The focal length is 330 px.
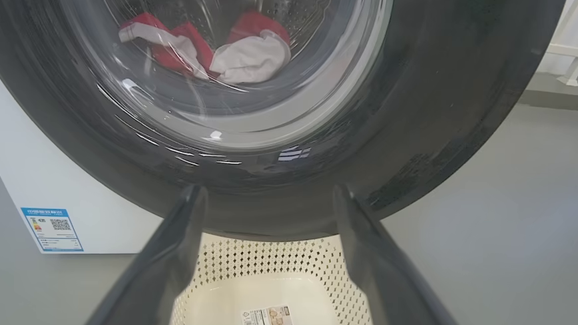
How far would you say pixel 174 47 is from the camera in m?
0.425

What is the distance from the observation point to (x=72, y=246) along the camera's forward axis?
54.4 centimetres

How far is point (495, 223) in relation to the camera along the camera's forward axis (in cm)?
76.6

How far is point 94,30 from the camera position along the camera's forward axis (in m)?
0.335

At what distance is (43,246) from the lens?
1.767 ft

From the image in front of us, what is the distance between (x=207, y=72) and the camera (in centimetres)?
44.7

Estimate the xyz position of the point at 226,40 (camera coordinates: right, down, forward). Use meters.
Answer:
(-0.088, -0.173, 0.448)

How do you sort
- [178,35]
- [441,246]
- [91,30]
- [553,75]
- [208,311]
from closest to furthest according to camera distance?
[91,30], [178,35], [208,311], [441,246], [553,75]

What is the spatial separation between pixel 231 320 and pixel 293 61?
40.9cm

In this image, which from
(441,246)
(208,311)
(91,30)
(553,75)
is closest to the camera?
(91,30)

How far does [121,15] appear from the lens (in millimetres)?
373

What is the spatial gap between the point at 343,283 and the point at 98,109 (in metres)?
0.434

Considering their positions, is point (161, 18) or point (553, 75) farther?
point (553, 75)

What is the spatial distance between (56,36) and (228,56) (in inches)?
8.18

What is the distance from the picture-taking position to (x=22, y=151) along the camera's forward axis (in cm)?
40.1

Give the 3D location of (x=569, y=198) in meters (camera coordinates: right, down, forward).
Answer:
(0.722, 0.092, 0.865)

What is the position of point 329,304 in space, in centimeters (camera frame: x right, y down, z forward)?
(6.7, 23.8, 56.4)

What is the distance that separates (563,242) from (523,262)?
14.3 cm

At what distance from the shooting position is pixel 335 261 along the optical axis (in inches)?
21.56

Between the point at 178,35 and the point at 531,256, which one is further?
the point at 531,256

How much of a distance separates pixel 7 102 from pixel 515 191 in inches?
41.41

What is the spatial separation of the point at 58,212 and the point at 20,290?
16.2 centimetres

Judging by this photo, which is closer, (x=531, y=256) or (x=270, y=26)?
(x=270, y=26)
